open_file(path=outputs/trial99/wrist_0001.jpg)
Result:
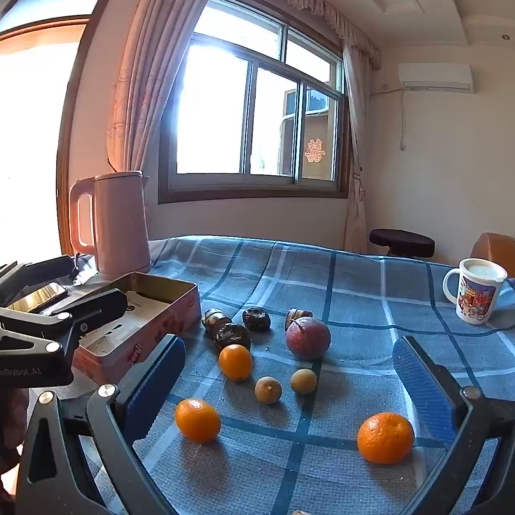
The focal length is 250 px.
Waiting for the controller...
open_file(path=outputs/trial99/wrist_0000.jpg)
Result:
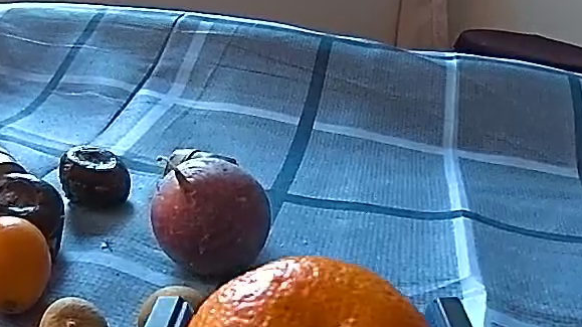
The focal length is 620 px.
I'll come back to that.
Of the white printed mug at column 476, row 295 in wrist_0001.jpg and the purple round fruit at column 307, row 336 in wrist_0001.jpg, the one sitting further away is the white printed mug.
